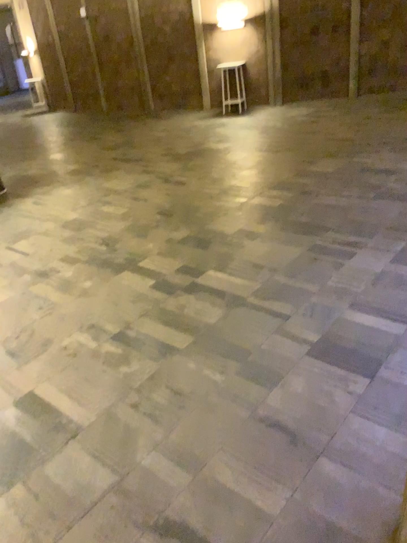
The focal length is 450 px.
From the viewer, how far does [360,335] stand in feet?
10.4

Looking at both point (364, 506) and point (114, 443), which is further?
point (114, 443)

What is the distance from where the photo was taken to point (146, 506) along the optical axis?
7.12 ft

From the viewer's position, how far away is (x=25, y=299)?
4.22 metres

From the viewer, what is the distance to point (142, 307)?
3.85 m

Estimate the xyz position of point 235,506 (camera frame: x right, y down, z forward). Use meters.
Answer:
(0.15, 1.14, 2.13)

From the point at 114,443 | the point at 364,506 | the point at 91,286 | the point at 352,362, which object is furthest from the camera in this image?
the point at 91,286

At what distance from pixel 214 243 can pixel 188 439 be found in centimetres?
259

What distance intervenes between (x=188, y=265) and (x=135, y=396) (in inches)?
71.3

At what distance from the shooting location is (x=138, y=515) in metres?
2.13

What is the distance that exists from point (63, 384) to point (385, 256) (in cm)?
299

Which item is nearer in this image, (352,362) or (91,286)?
(352,362)

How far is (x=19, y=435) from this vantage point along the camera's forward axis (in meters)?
2.70

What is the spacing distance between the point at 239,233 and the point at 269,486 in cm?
314

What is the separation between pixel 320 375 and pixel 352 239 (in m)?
2.11

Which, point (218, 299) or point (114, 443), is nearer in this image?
point (114, 443)

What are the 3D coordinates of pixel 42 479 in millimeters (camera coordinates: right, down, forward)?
(-851, 1136, 2395)

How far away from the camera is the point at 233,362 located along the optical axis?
307 cm

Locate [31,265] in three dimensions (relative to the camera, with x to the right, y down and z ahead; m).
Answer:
(-1.86, 0.00, 4.90)

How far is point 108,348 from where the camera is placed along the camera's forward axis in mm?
3379

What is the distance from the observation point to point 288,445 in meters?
2.41

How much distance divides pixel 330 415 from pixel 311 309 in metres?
1.10

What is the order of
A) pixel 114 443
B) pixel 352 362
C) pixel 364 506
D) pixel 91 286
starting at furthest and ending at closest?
pixel 91 286, pixel 352 362, pixel 114 443, pixel 364 506
